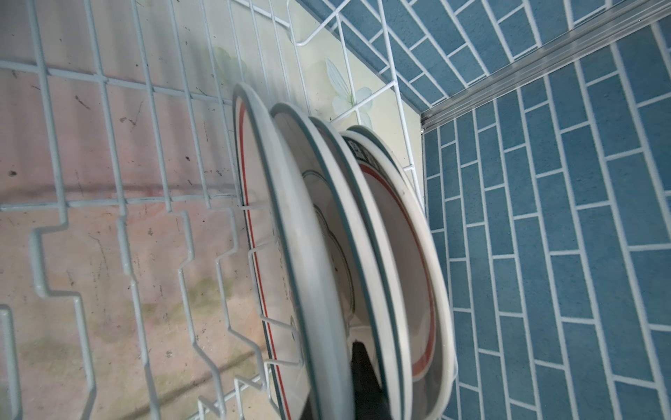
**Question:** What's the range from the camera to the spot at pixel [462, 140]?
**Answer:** Approximately 52.9 cm

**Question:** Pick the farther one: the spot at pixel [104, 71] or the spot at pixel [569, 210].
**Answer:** The spot at pixel [569, 210]

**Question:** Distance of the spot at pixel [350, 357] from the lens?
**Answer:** Approximately 6.9 cm

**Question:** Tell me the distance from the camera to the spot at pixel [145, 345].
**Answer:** Approximately 17.1 cm

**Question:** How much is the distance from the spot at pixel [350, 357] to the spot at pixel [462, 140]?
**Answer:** Approximately 57.0 cm

